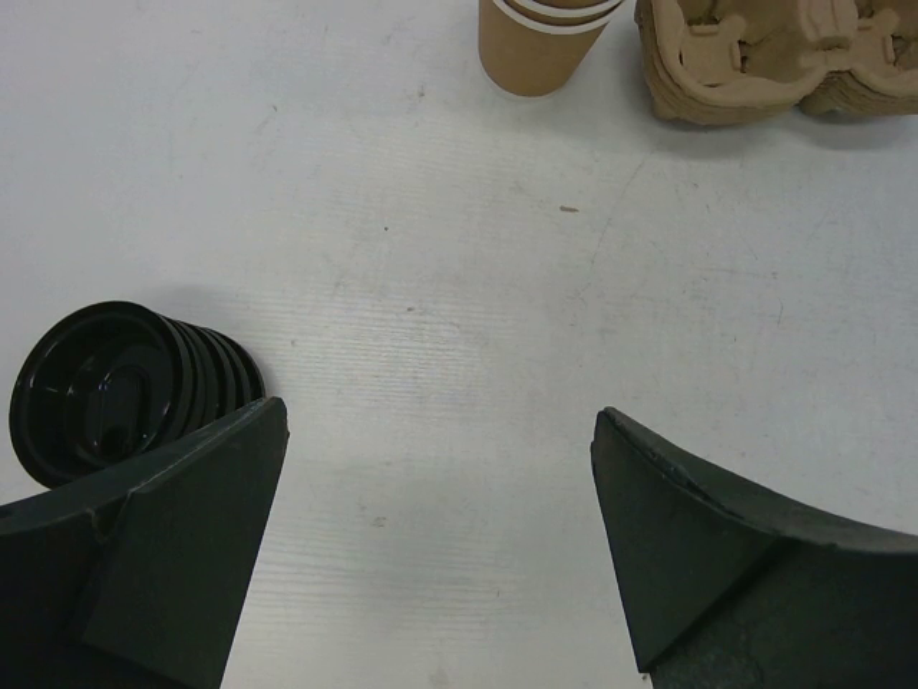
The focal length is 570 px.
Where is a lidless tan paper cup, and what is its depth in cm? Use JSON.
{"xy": [531, 58], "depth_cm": 32.1}
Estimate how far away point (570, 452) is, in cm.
35.1
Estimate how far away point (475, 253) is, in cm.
36.2
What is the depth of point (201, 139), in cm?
35.7
